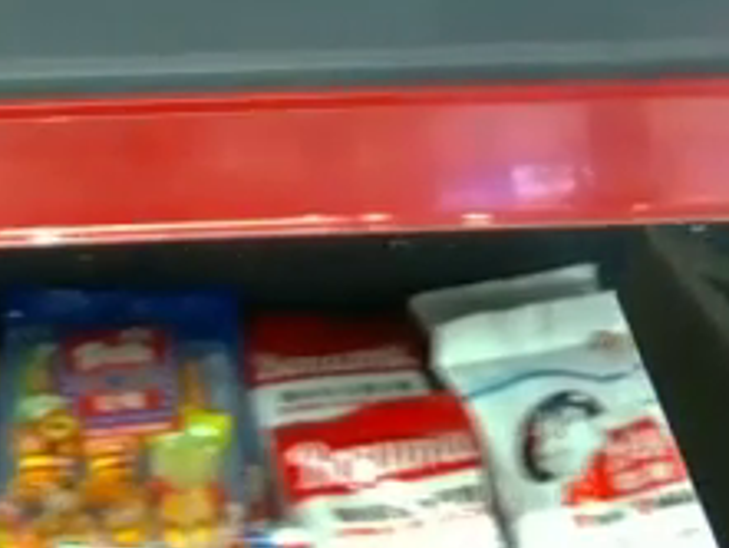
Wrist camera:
how much further is pixel [390, 315] than pixel [727, 381] from the cam
[millimetres] Reply in plain English.
Pixel [390, 315] sits 662 millimetres further back.
Where in the image can you see any snack bags?
[117, 457]
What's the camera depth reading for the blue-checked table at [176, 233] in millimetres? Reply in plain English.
I don't see the blue-checked table anywhere in the frame.
